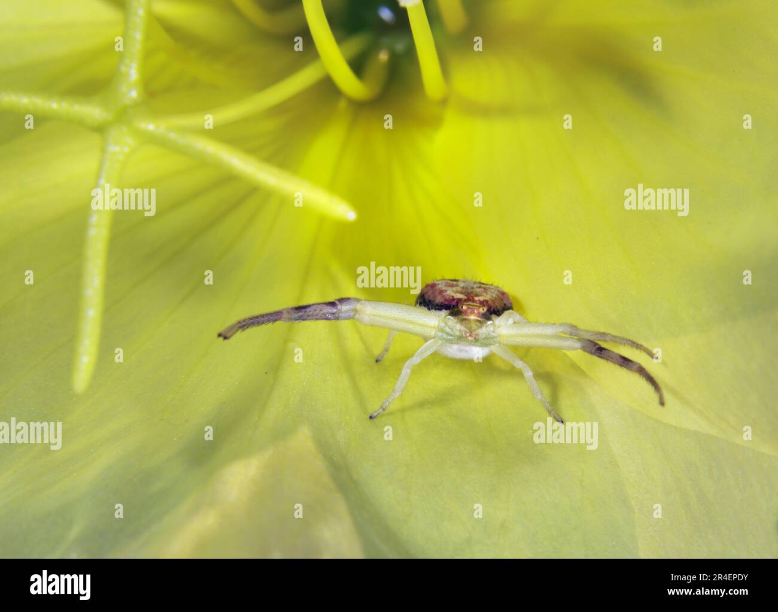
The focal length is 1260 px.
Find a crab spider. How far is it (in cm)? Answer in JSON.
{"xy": [458, 329], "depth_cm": 3.3}
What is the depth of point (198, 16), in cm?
3.8
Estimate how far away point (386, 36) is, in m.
0.040
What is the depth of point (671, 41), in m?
0.034
